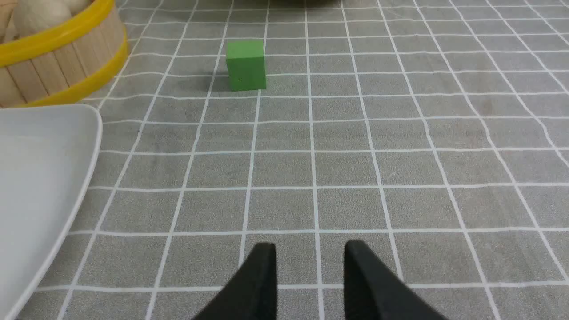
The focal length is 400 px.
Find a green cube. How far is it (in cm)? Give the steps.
Location: (246, 64)
Endpoints: (244, 40), (247, 90)
Span in pixels = sqrt((247 - 244)**2 + (90 - 40)**2) = 50 px
Physical span ~ 4.5 cm
Depth = focal length * physical span / span in pixels = 400 * 4.5 / 50 = 36.0 cm
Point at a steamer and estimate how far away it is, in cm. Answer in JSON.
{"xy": [58, 66], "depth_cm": 34.3}
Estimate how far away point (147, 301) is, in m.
0.224
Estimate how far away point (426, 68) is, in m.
0.401
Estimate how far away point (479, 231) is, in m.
0.257
